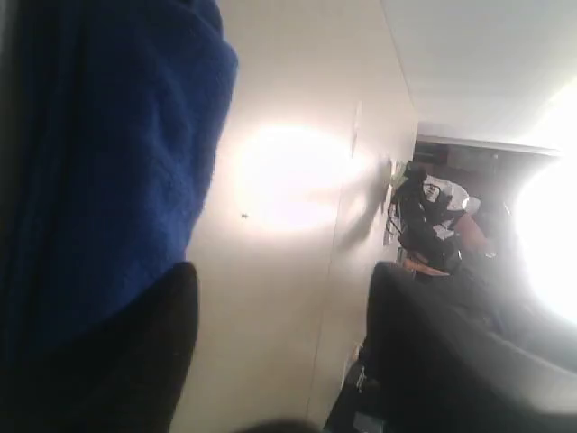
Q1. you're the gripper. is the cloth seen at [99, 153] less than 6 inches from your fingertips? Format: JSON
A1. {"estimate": true}

